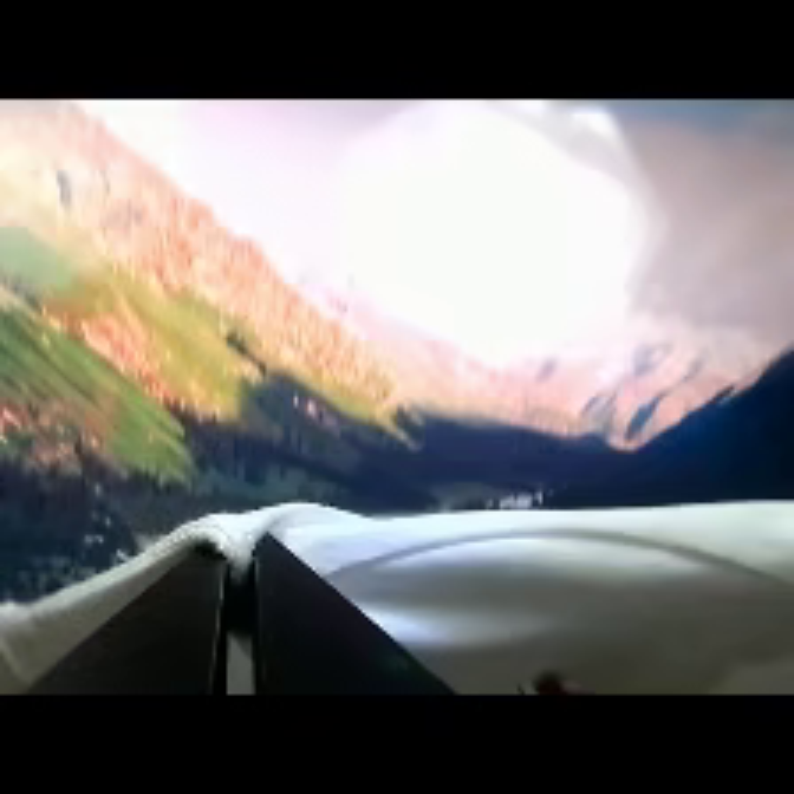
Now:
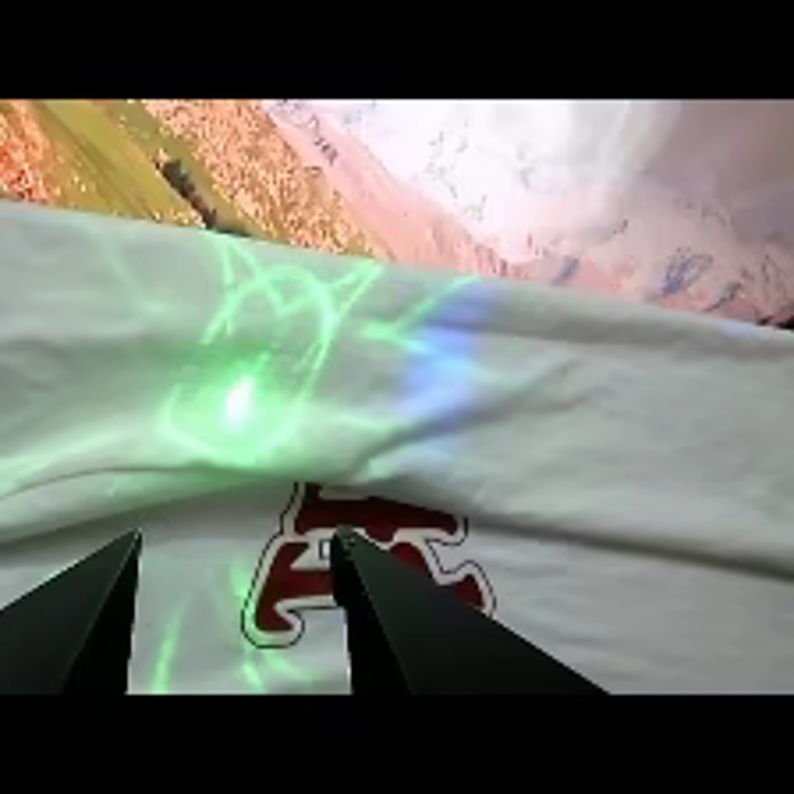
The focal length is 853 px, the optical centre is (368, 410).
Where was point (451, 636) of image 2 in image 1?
on the gripper
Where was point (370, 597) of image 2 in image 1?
on the gripper
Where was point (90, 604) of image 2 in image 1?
on the gripper
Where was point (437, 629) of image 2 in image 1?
on the gripper
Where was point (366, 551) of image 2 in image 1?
on the gripper
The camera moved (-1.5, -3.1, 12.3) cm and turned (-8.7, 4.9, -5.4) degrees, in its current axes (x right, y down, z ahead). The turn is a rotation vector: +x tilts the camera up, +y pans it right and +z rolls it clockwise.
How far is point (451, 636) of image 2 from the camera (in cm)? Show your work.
Same point in image 1: it moves with the camera, so can't triangulate
Depth ~ 11.6 cm
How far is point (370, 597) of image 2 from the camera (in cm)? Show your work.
Same point in image 1: it moves with the camera, so can't triangulate
Depth ~ 13.4 cm
